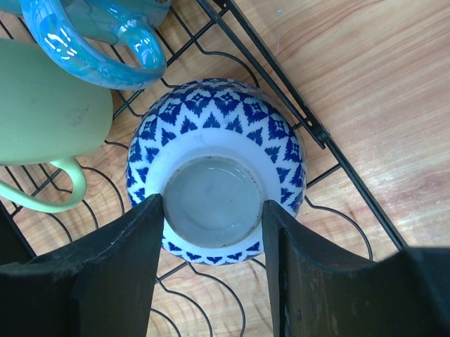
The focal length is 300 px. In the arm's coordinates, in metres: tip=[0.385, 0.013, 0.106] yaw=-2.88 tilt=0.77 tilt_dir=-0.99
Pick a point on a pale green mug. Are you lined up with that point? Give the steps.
Pale green mug: pixel (17, 114)
Where the gripper would land, going straight down: (212, 203)
Gap right in the image ≈ -0.108 m
Gap up in the image ≈ 0.044 m
Image right, in the arm's axes = (cos(yaw), sin(yaw)) = (cos(-2.88), sin(-2.88)) = (-0.966, -0.259)
Image up, in the arm's axes = (-sin(yaw), cos(yaw)) = (0.259, -0.966)
Move = gap right × image right + gap up × image up = -0.108 × (-0.966, -0.259) + 0.044 × (0.259, -0.966) = (0.116, -0.015) m
Goal = tip + move = (0.385, 0.013) + (0.116, -0.015) = (0.501, -0.002) m
Distance to move = √(0.116² + (-0.015)²) = 0.117 m
Lined up (within 0.02 m)? 0.117 ≥ 0.02, so no
